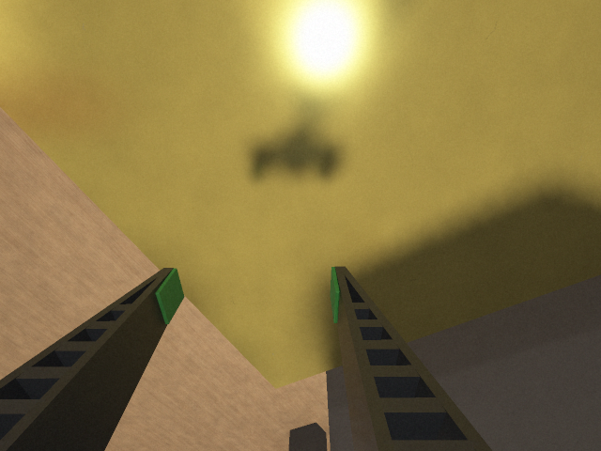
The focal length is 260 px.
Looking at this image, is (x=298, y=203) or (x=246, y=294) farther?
(x=246, y=294)

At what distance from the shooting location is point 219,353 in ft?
4.565

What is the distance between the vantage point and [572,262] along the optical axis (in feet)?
0.681

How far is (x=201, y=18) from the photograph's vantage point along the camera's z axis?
0.486ft

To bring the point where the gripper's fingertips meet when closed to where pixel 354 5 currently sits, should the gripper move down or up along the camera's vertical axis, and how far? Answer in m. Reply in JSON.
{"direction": "up", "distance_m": 0.144}

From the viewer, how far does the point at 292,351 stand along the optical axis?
263mm

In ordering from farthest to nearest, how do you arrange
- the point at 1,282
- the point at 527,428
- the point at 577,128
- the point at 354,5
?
1. the point at 1,282
2. the point at 527,428
3. the point at 577,128
4. the point at 354,5

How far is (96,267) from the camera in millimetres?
1173

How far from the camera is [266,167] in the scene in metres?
0.184

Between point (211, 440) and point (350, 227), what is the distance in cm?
221.2

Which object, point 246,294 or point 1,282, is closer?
point 246,294

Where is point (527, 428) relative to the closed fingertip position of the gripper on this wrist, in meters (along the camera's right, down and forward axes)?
(0.253, 0.184, 0.155)

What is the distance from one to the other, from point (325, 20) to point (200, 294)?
222 mm

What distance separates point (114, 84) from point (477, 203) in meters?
0.254

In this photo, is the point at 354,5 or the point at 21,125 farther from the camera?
the point at 21,125

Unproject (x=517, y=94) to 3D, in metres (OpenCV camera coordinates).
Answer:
(0.130, -0.079, 0.159)

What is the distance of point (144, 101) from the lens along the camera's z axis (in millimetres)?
168

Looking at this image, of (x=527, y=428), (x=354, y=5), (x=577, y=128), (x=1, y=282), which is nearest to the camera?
(x=354, y=5)

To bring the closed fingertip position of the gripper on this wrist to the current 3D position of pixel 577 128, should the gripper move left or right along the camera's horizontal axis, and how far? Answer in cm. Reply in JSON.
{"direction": "right", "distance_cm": 19.3}

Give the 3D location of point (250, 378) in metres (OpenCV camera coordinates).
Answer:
(-0.279, 0.848, 1.470)

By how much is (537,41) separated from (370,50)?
0.092 m

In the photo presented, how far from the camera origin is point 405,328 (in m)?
0.244

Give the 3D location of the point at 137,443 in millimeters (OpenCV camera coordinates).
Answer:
(-1119, 1493, 1816)

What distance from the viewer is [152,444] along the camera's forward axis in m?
1.820

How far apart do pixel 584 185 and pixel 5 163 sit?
60.21 inches

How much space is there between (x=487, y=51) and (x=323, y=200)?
0.128 meters

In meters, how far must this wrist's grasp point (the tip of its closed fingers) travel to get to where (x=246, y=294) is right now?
0.126
